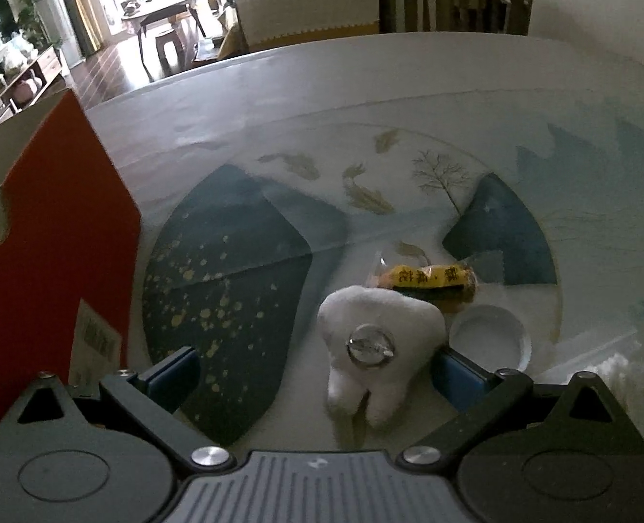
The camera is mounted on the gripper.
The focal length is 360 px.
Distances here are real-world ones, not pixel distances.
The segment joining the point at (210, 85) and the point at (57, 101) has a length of 23.7 centimetres.
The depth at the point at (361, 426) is 14.6 centimetres.
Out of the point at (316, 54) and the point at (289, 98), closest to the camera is the point at (289, 98).
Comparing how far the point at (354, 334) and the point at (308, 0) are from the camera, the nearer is the point at (354, 334).
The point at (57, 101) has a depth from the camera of 13.5 centimetres.
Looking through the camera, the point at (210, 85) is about 34.5 centimetres away.
